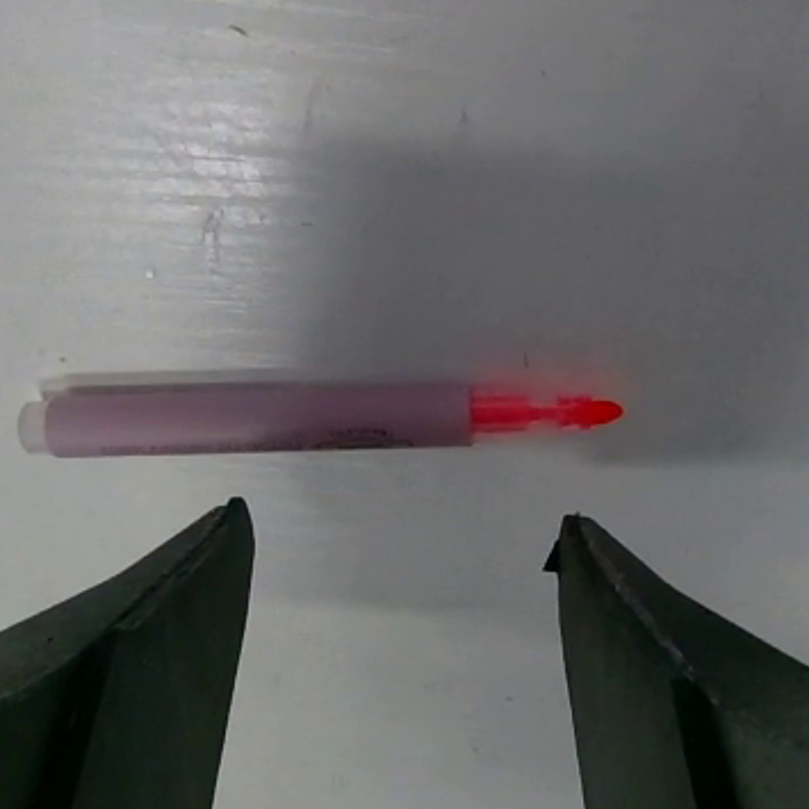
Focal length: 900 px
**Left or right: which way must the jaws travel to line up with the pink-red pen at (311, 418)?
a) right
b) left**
b)

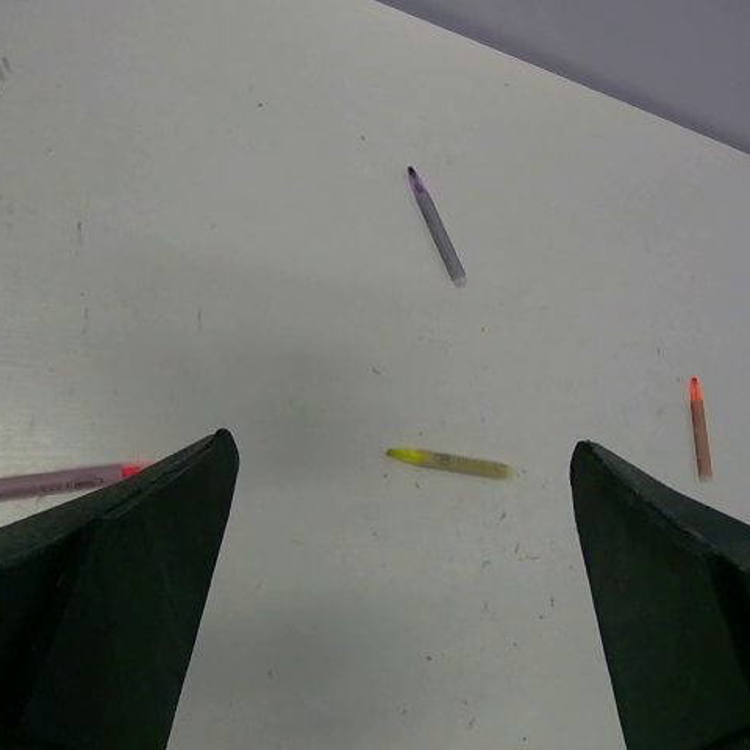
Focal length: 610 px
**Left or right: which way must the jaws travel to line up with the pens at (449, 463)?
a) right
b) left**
a)

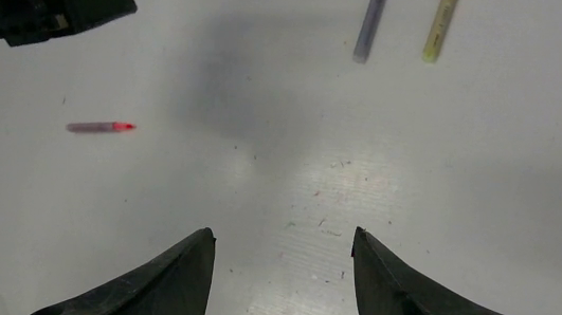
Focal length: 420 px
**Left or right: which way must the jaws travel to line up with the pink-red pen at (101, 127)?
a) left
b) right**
a)

